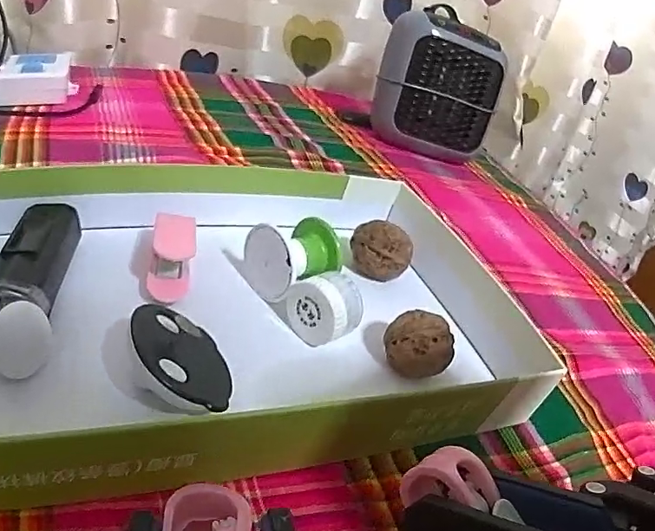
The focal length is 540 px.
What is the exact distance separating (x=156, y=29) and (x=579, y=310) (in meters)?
0.467

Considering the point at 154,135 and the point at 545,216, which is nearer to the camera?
the point at 154,135

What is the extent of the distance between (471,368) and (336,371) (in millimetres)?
74

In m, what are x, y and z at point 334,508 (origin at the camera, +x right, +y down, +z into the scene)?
(0.004, 0.077, 0.160)

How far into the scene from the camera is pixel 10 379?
0.507ft

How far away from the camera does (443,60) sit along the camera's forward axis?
45.0 centimetres

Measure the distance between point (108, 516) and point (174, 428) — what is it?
3.8 cm

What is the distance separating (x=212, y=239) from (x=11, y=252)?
0.337ft

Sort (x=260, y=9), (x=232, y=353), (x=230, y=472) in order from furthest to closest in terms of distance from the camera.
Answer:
1. (x=260, y=9)
2. (x=232, y=353)
3. (x=230, y=472)

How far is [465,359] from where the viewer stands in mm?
250

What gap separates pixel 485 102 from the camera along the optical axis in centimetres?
47.9

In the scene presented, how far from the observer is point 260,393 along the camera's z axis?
189 mm

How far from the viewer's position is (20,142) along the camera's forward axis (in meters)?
0.296

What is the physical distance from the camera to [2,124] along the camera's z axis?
0.320 meters

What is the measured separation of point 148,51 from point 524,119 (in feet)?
1.707

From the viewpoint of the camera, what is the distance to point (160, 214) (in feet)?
0.743

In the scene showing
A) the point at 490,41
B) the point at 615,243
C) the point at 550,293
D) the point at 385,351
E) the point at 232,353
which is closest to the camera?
the point at 232,353

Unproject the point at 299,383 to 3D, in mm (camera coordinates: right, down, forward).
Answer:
(-10, 45, 200)

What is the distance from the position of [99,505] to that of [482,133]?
0.468 metres

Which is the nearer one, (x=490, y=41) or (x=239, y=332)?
(x=239, y=332)

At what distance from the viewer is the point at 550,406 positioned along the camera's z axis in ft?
0.807

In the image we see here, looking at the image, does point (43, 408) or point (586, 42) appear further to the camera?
point (586, 42)

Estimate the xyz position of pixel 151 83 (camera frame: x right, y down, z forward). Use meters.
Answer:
(-0.153, -0.177, 0.462)
